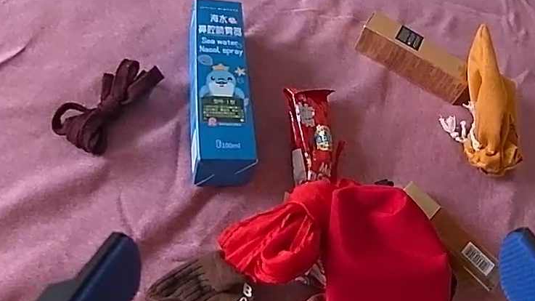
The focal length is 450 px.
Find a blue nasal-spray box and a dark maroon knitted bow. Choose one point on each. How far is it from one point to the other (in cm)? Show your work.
Blue nasal-spray box: at (224, 159), depth ~ 32.9 cm
Dark maroon knitted bow: at (83, 129), depth ~ 33.6 cm
Offset in the image plane ~ 12.8 cm
Depth offset = 33.6 - 32.9 = 0.7 cm
Distance = sqrt(offset in the image plane**2 + depth offset**2) = sqrt(12.8**2 + 0.7**2) = 12.8 cm
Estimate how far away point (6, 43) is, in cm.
38.3
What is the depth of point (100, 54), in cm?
40.7
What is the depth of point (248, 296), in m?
0.299
